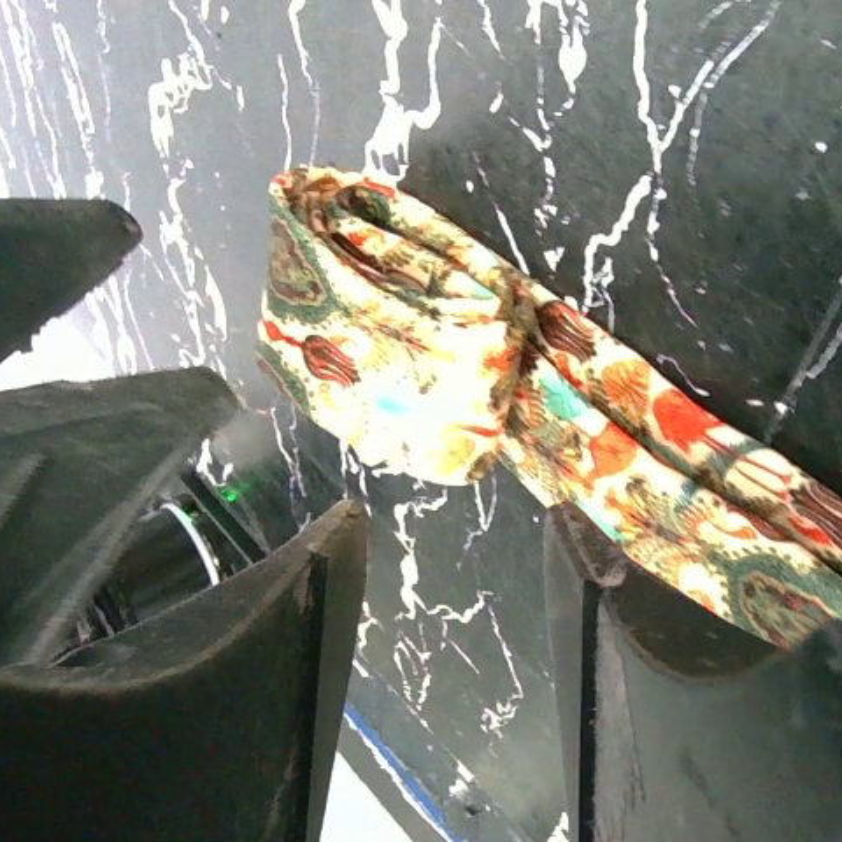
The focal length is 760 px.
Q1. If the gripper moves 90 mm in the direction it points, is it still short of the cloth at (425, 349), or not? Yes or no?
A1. no

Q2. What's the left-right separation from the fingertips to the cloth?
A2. left 6 mm

